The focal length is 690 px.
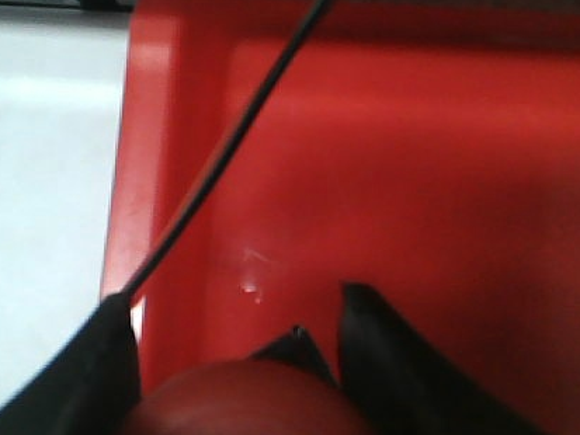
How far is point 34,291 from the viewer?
20.4 cm

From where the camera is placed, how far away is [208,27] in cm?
18.1

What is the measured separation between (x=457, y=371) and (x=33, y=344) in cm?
15.0

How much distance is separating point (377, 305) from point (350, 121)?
0.347 ft

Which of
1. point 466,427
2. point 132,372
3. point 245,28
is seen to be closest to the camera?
point 466,427

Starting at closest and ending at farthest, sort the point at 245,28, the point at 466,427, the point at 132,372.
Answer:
the point at 466,427
the point at 132,372
the point at 245,28

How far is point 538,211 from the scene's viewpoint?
0.664 ft

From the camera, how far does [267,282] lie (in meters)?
0.202

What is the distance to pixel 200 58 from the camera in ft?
0.608

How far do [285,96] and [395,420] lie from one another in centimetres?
13.3

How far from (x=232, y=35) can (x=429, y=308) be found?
0.095 metres

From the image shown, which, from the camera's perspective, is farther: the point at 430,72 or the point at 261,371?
the point at 430,72

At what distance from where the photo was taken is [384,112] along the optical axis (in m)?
0.205

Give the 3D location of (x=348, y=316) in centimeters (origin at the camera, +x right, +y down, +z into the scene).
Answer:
(0.9, 1.5, 10.7)

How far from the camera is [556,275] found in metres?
0.201

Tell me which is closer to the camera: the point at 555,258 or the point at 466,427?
the point at 466,427

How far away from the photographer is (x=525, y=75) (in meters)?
0.203

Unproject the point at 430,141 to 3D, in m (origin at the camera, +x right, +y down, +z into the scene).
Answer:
(0.041, -0.023, 0.204)

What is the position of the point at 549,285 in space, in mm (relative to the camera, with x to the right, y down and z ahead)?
(72, 18, 201)

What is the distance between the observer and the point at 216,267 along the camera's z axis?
7.94 inches

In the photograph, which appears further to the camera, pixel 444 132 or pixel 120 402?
pixel 444 132

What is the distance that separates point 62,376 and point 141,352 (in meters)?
0.085

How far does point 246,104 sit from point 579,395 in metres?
0.121
